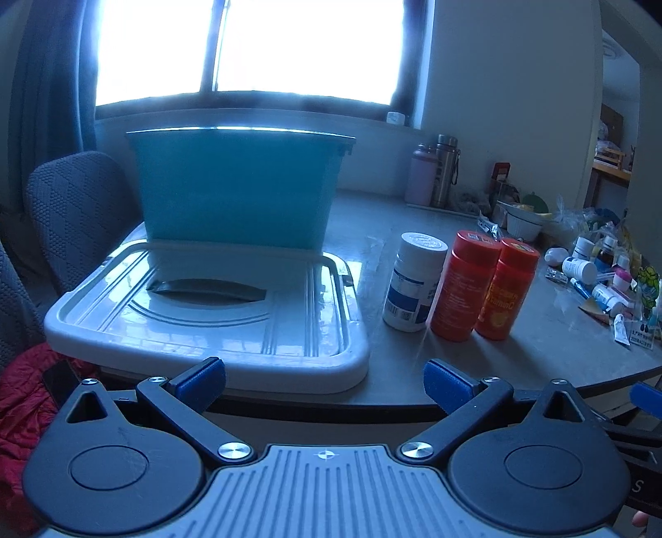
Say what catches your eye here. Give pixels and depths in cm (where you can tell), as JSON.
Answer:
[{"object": "teal bin", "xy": [236, 190], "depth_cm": 37.9}, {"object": "white bottle", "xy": [416, 282], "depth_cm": 28.9}, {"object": "red cloth", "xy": [29, 397]}]

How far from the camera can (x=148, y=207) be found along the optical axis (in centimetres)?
38.4

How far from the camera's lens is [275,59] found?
911mm

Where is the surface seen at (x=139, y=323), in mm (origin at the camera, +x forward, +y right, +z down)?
(247, -174, 35)

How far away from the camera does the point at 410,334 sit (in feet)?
1.032

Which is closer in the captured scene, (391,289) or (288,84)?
(391,289)

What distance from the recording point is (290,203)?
15.57 inches

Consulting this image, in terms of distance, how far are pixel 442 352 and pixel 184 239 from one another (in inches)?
14.52

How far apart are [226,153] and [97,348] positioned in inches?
10.60

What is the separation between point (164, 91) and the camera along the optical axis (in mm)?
906

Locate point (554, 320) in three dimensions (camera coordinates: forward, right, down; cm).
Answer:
(37.8, 34.4, 5.2)

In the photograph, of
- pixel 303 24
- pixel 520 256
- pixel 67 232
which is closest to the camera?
pixel 520 256

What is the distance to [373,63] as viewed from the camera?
93.9 cm

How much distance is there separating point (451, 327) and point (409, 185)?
2.320ft

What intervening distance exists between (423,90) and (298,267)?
857 millimetres

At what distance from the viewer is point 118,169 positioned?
2.617 feet

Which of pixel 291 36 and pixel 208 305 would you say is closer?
pixel 208 305

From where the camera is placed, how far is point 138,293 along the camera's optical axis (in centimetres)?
28.9
